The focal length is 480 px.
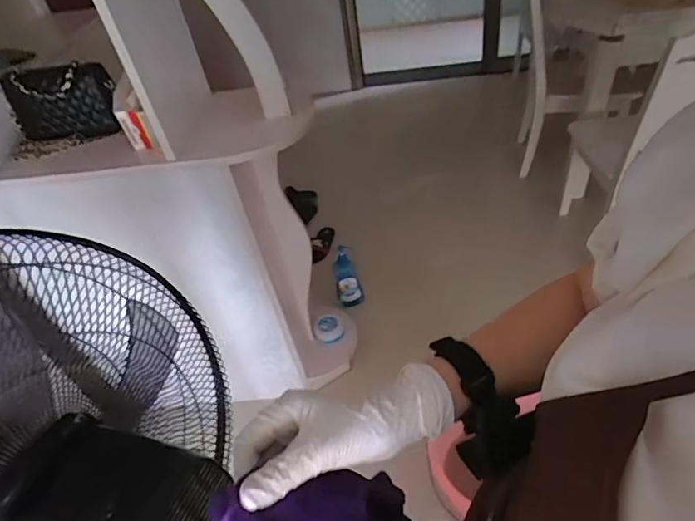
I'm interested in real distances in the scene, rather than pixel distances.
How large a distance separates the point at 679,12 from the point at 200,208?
1531mm

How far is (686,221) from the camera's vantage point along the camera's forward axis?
20.1cm

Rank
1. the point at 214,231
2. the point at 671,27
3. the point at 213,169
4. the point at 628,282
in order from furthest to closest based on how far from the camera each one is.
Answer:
the point at 671,27 > the point at 214,231 > the point at 213,169 > the point at 628,282

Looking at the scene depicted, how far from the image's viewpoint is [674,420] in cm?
18.1

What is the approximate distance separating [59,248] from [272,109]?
2.323ft

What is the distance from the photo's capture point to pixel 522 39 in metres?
2.57

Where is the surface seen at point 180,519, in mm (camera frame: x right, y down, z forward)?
(-128, 201, 370)

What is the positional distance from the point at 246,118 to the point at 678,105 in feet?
3.87

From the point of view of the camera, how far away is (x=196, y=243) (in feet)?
3.92

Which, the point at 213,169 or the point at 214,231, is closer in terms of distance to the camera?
the point at 213,169

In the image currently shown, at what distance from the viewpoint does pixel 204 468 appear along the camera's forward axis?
1.281 ft

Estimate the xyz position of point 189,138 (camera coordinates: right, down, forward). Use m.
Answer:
(-0.450, -0.348, 1.438)

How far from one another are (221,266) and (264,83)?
456 mm

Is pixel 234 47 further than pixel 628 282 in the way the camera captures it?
Yes

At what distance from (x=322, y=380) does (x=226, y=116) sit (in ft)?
2.90

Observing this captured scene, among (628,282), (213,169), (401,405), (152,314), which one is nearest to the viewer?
(628,282)

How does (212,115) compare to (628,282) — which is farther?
(212,115)

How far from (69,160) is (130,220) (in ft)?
0.72

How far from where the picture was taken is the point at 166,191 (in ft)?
3.59

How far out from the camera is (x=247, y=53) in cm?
109.3

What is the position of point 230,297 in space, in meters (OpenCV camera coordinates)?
(-0.311, 0.102, 1.313)

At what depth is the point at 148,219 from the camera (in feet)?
3.70

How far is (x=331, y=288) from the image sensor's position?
183.4 centimetres
